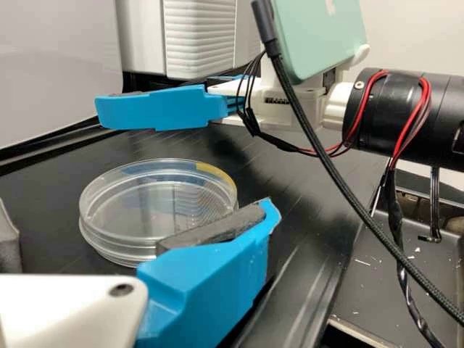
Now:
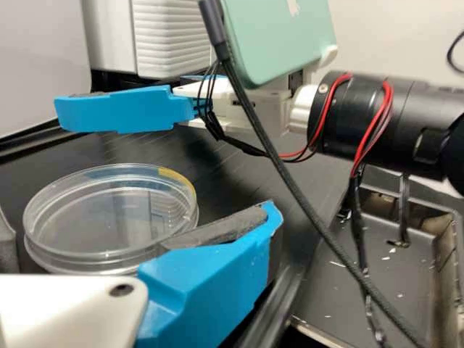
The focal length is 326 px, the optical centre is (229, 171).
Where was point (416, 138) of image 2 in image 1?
[455, 131]
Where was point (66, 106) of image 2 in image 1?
[107, 105]
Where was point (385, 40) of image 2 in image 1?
[408, 40]
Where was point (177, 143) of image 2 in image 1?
[208, 141]
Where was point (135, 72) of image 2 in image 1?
[164, 73]
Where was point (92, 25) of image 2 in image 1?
[124, 29]
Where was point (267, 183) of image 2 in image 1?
[299, 179]
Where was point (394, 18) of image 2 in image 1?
[418, 19]
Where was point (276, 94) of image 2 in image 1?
[311, 91]
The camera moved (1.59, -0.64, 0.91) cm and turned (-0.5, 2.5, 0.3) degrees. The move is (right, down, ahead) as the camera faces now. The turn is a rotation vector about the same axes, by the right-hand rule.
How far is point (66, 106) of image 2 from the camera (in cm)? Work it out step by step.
In image 1: (107, 105)
Lens distortion: small
Without the rotation = (107, 105) rotated by (0.5, -2.5, -0.3) degrees = (90, 102)
Parallax in x = 90 - 66 = 24 px
Pixels from centre = 90 - 229 = -139 px
Depth = (focal length * move right - pixels from centre * move ahead) / parallax = (326 * 1.59 - (-139) * 0.91) / 24 = (518.34 - (-126.49)) / 24 = 644.83 / 24 = 26.9 cm
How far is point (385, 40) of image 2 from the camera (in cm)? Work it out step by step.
In image 1: (408, 40)
Lens distortion: small
Without the rotation = (408, 40) rotated by (0.5, -2.5, -0.3) degrees = (390, 39)
Parallax in x = 390 - 385 = 5 px, too small to triangulate
Depth ≈ 72.7 cm
